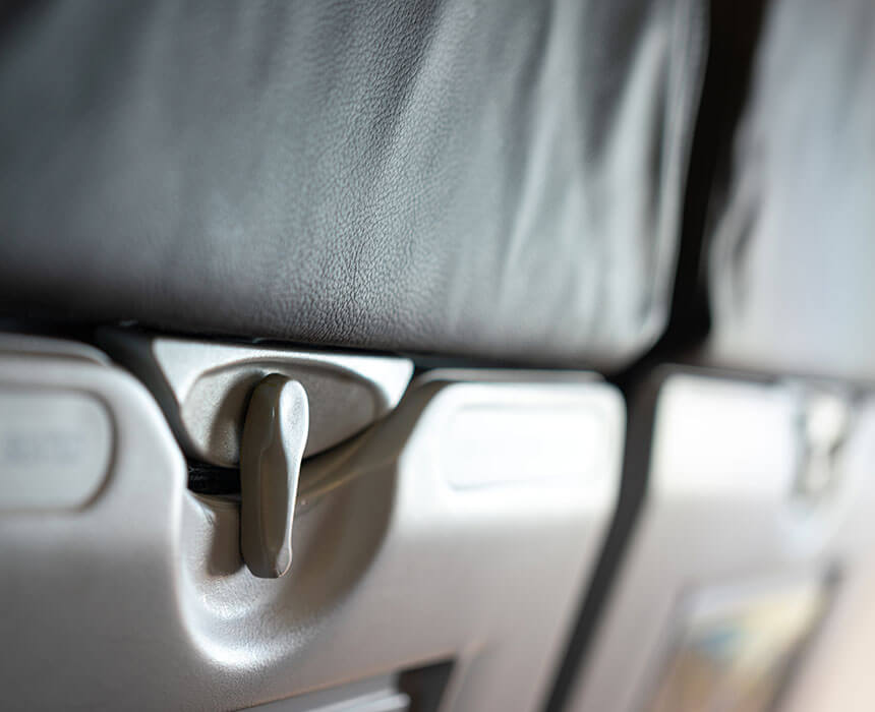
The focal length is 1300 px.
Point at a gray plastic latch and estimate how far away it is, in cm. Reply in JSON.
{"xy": [271, 473], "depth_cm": 33.9}
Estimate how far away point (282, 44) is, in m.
0.313
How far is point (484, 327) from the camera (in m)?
0.382
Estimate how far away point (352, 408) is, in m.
0.373
